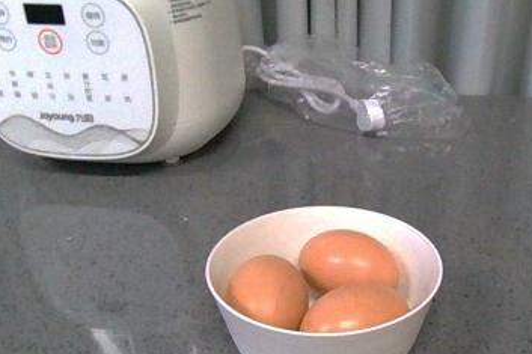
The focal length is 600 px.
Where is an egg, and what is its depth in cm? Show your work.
Position in the image: (266, 289)
Edge pixels: (234, 272), (306, 308)
Apparent span = √((306 − 234)² + (308 − 272)²) = 80 px
Real span ≈ 4.1 cm
Depth = focal length × real span ÷ apparent span = 600 × 4.1 ÷ 80 = 30.8 cm
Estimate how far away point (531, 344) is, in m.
0.323
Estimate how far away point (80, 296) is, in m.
0.358
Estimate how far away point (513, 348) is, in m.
0.319
